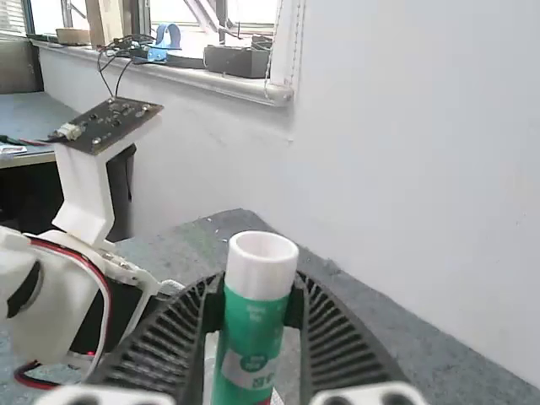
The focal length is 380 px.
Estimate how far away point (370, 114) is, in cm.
50.8
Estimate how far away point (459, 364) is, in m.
0.455
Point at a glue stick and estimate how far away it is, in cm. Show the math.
Location: (254, 321)
Endpoints: (224, 316), (284, 323)
Size in pixels = √((284 − 224)² + (323 − 316)²) = 60 px
Real size ≈ 1.8 cm
Distance = focal length × real size ÷ size in pixels = 380 × 1.8 ÷ 60 = 11.4 cm
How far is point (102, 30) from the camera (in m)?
1.144
